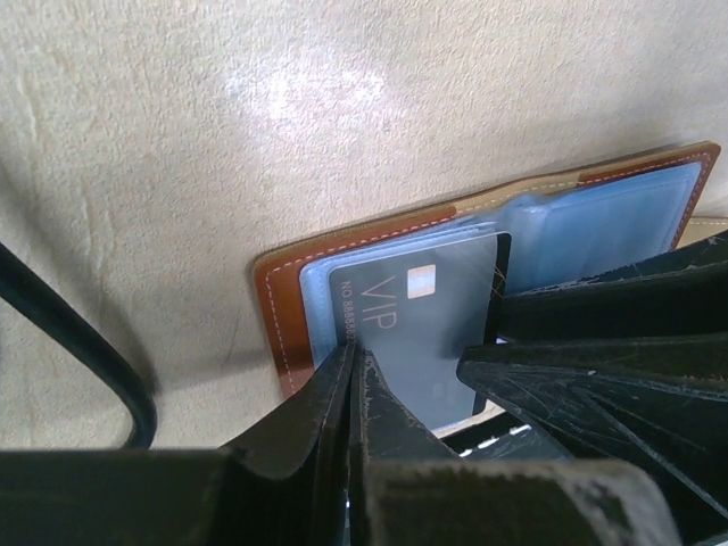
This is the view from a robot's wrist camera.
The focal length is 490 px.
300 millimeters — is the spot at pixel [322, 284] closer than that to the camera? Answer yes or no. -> yes
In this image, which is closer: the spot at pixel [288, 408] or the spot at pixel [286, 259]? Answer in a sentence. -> Of the spot at pixel [288, 408] and the spot at pixel [286, 259], the lower depth value goes to the spot at pixel [288, 408].
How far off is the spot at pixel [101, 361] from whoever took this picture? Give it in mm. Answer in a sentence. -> From the lens, the spot at pixel [101, 361] is about 108 millimeters away.
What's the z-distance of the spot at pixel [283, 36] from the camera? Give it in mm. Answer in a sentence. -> In this image, the depth of the spot at pixel [283, 36] is roughly 95 millimeters.
